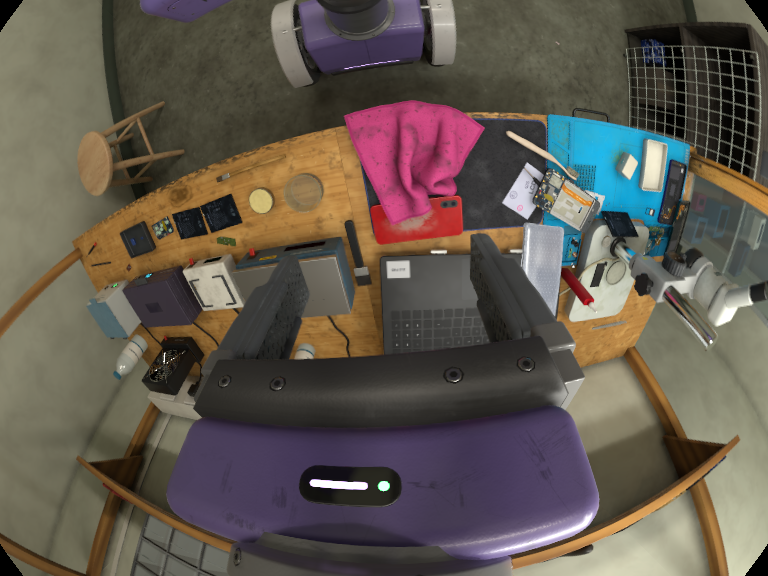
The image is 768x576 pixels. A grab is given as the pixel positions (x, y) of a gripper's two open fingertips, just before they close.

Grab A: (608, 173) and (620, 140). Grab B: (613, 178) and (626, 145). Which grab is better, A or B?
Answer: B

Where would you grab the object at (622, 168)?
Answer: [[615, 183], [630, 145]]

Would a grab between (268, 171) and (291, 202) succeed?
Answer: No

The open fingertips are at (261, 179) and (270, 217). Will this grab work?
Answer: Yes

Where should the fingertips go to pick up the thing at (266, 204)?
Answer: [[251, 185], [273, 215]]

